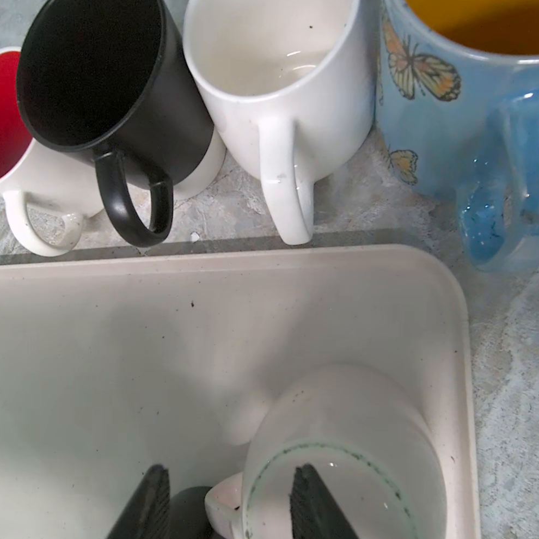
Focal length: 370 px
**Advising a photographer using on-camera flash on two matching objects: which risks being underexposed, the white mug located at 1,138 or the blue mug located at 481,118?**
the white mug

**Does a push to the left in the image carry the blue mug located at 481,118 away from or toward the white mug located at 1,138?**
toward

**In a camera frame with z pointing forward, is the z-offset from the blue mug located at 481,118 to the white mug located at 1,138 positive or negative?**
positive

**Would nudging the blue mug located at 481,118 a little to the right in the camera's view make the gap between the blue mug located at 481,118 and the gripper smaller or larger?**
larger

